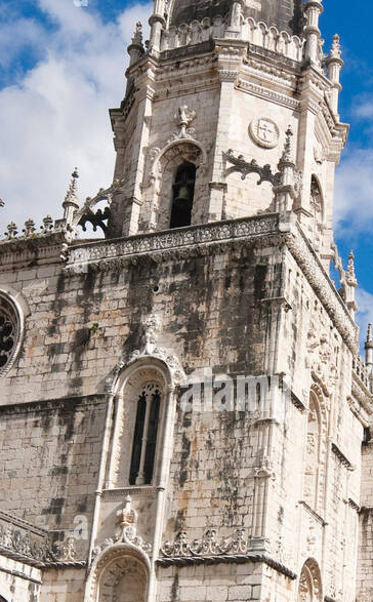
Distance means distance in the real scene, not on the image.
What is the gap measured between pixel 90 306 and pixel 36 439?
4.02 metres

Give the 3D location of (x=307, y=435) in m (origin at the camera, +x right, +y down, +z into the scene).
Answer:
(3.49, 3.84, 28.28)

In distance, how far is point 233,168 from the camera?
2952cm

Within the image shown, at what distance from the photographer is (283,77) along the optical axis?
104ft

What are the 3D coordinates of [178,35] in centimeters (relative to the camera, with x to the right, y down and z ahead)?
(-20, -809, 3227)

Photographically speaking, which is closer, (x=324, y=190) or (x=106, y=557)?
(x=106, y=557)

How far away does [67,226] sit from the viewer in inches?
1177

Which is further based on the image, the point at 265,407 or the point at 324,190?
the point at 324,190

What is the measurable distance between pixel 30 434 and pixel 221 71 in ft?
39.9

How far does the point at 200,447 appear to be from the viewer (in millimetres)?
24405

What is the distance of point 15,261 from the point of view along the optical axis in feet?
98.7

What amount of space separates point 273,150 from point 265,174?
120cm

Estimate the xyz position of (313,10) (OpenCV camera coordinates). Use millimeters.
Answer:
(4094, -9196, 33401)

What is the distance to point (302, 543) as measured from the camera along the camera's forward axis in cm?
2561

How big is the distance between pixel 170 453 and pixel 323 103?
43.7 feet

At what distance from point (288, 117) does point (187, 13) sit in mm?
5027

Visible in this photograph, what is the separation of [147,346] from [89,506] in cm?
442

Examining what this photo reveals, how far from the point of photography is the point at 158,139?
31005 millimetres

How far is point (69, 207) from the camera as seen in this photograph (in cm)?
3050

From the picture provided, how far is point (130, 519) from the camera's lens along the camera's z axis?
79.3ft

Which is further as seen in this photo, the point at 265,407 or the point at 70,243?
the point at 70,243
